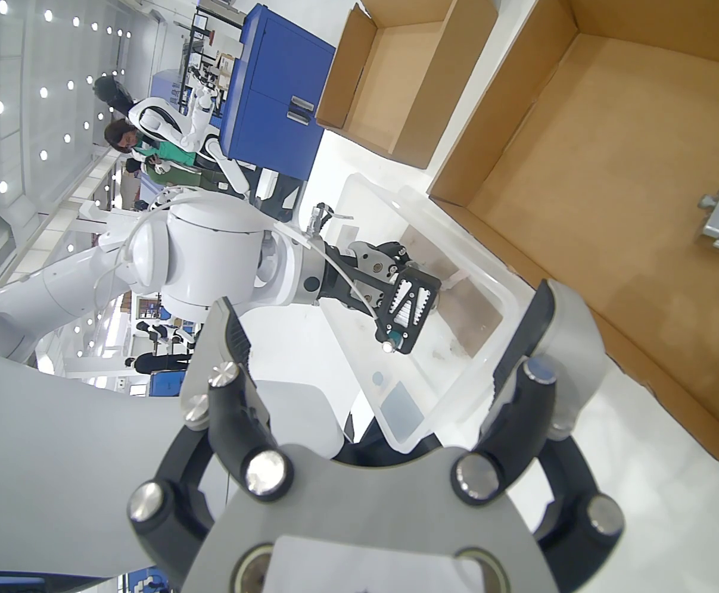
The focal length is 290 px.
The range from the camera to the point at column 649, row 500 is 194 mm.
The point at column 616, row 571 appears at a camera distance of 205 mm.
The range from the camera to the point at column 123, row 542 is 297 mm.
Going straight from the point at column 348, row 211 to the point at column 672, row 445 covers 412 mm.
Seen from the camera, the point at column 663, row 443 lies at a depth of 191 mm.
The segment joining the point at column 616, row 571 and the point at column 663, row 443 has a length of 115 mm.
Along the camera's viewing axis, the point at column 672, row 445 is 186 mm out.
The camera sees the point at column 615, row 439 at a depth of 215 mm.
